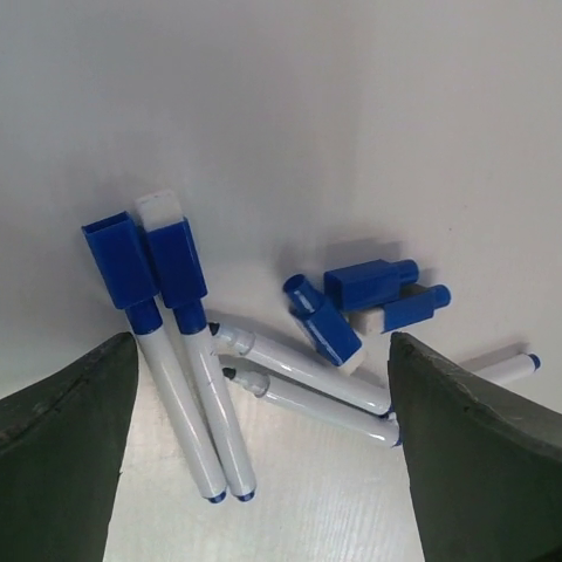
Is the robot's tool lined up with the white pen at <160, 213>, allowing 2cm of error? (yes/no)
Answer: No.
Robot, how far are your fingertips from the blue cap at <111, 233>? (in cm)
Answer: Roughly 5.3cm.
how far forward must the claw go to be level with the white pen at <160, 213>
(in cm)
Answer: The white pen at <160, 213>: 1.9cm.
